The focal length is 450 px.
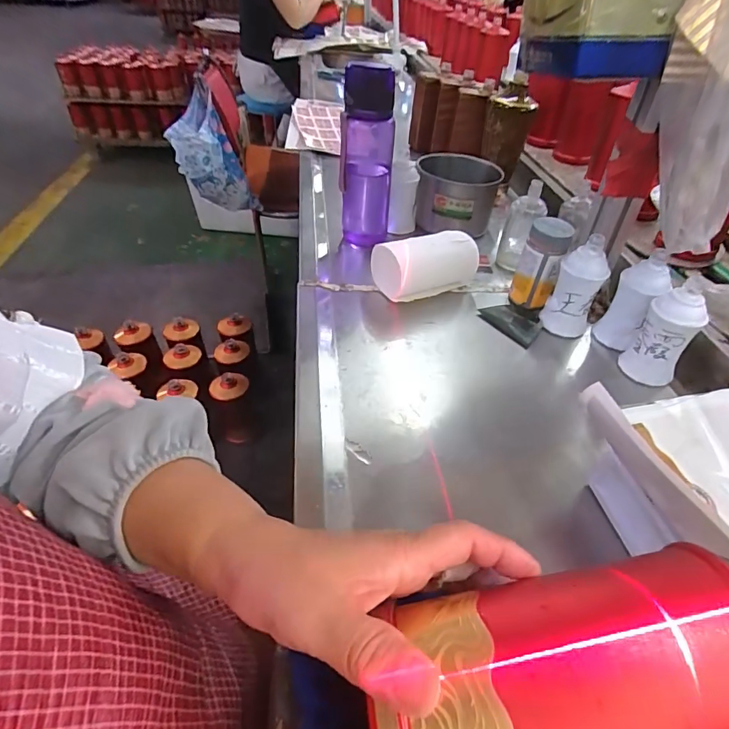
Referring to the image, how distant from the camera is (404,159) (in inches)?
26.84

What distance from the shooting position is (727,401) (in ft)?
1.249

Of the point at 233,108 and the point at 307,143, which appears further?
the point at 233,108

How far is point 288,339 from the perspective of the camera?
1590 millimetres

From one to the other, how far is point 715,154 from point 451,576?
0.432m

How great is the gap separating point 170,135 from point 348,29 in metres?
1.414

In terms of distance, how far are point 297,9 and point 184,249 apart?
102.7 cm

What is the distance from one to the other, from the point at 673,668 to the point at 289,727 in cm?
19.1

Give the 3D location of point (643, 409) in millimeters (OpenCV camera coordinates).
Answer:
(239, 38, 365)

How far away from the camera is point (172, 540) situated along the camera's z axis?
0.741ft

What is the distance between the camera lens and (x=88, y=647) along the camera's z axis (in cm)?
18.4

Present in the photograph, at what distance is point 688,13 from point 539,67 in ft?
0.393

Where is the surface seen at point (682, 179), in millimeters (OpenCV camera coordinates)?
(296, -171, 407)

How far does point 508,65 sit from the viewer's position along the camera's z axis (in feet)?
5.095

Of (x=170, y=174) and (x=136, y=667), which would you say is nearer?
(x=136, y=667)

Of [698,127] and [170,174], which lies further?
[170,174]

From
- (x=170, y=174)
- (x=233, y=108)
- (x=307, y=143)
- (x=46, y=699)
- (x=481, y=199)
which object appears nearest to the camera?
(x=46, y=699)

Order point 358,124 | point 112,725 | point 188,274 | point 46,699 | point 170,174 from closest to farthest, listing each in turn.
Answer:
1. point 46,699
2. point 112,725
3. point 358,124
4. point 188,274
5. point 170,174

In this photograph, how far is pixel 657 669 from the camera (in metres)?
0.165

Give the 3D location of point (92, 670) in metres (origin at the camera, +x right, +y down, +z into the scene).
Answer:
(-0.108, 0.123, 0.181)

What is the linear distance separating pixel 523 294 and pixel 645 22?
0.283 m

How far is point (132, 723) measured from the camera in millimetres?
191

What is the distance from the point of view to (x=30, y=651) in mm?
162
